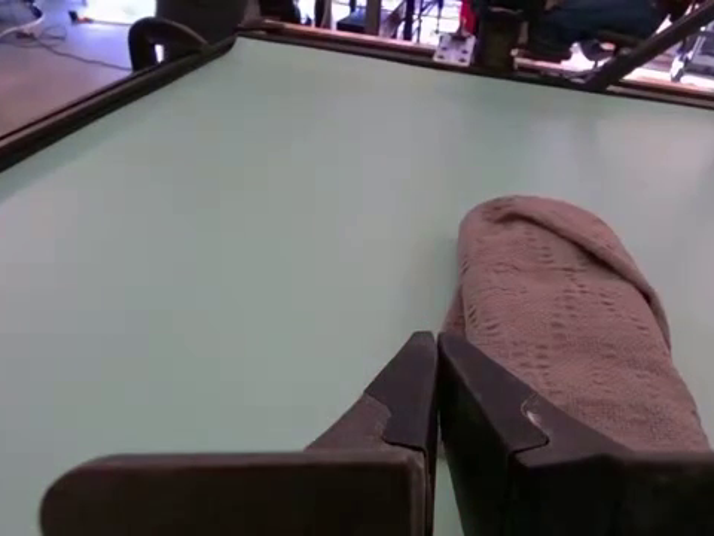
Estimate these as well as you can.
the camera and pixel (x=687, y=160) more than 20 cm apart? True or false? True.
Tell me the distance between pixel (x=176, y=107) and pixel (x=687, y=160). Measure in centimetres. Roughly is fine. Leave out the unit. 56
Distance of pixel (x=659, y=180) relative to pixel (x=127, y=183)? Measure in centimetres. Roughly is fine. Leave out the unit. 48
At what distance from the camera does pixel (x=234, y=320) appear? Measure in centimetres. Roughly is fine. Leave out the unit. 27
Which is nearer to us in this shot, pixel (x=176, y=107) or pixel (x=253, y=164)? pixel (x=253, y=164)
